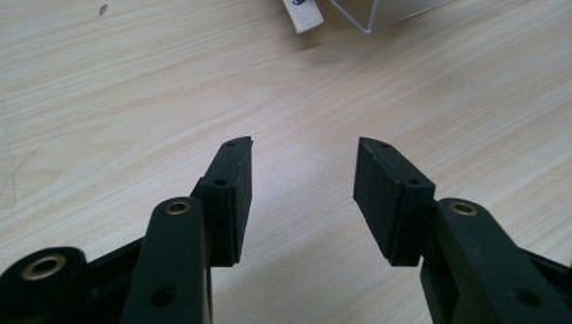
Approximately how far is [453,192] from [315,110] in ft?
0.300

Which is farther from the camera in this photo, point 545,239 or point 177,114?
point 177,114

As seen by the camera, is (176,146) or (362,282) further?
(176,146)

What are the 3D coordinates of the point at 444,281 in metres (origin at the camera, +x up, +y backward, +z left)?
(-0.029, -0.071, -0.039)

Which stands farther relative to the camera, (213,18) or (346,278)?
(213,18)

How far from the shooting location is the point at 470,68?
20.2 cm

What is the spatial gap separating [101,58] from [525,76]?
0.973 feet

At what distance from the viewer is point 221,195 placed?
3.10 inches

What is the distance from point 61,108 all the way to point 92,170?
0.057m

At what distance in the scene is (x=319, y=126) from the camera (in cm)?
17.9

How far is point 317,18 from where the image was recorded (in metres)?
0.206

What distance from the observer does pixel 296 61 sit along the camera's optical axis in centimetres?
20.6

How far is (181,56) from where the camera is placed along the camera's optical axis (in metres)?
0.210

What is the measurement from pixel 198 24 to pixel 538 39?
0.257m

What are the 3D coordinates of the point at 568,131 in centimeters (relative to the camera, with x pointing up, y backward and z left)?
(1.8, -17.5, -17.0)

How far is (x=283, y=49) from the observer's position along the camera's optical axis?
21.3 cm

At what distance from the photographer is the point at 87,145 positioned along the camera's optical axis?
0.173 meters
